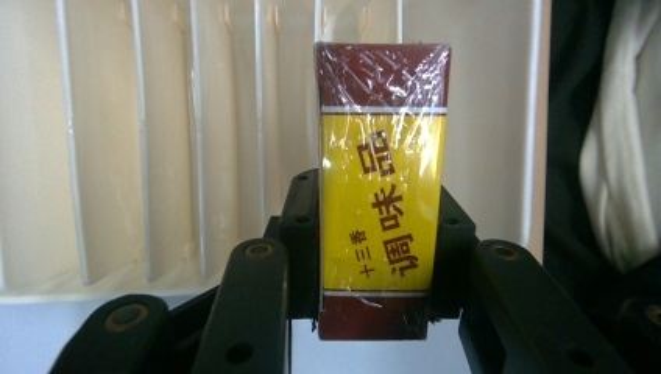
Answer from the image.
> Range to the surface at 360,28? I need it in centimetres. Tell me briefly.
It's 19.9 centimeters away.
> As seen in the photo, which lies farther from the camera: the surface at 17,251 or the surface at 214,84? Tell me briefly.
The surface at 214,84 is deeper.
> Estimate the true distance between the surface at 479,22 and the surface at 17,251. I need it in centimetres. Tell me briefly.
About 26.1 centimeters, straight-line.
> Report the depth value at the surface at 268,206. I need it in centimetres. Tell me briefly.
The depth is 20.1 centimeters.
